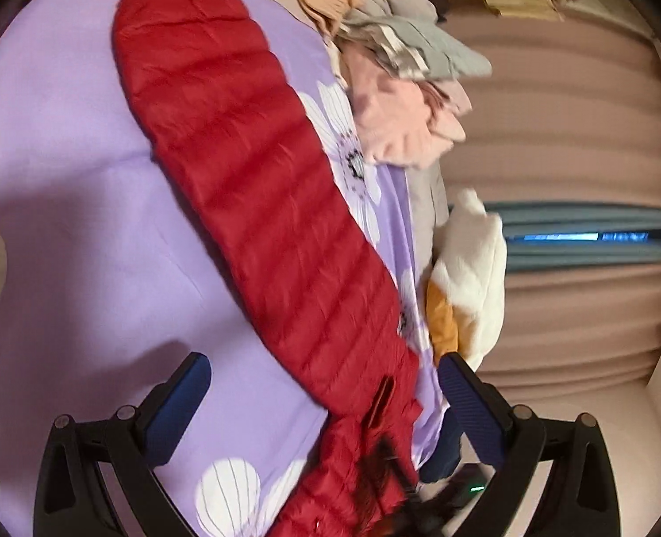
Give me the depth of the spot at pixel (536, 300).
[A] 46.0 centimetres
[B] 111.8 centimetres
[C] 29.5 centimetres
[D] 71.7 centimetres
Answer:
B
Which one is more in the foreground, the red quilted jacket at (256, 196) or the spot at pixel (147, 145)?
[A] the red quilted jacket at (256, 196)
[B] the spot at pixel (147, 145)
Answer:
B
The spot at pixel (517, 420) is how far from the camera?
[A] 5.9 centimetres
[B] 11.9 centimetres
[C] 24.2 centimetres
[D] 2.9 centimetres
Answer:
A
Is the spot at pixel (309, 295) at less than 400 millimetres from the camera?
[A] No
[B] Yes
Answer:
B
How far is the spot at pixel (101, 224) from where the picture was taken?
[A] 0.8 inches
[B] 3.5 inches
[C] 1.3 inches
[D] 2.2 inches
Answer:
B
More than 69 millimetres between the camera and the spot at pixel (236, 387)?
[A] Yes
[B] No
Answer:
A
